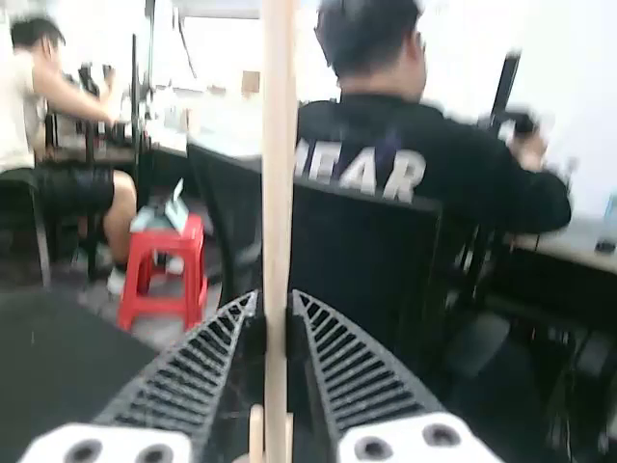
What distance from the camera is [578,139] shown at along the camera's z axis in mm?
1570

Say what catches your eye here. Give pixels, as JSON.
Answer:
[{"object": "wooden chopstick", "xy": [278, 145]}]

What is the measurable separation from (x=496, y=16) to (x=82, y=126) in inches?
64.90

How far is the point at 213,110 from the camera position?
2.225 metres

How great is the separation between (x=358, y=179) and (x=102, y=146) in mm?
1538

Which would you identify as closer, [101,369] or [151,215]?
[101,369]

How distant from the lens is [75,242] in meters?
2.008

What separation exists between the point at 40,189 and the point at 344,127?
1323mm

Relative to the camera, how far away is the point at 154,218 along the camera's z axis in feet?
5.546

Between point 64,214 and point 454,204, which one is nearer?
point 454,204

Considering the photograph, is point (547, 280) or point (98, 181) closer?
point (547, 280)

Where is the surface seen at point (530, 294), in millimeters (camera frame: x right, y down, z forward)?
(631, 193, 1219)

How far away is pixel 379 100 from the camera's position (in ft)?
2.255

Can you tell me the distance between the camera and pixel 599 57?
59.28 inches

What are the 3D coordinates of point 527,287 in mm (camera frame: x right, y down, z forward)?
(622, 174, 1217)

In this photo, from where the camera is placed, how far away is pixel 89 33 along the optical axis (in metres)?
2.298

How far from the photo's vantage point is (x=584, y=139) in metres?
1.562

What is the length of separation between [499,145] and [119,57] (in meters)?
2.250
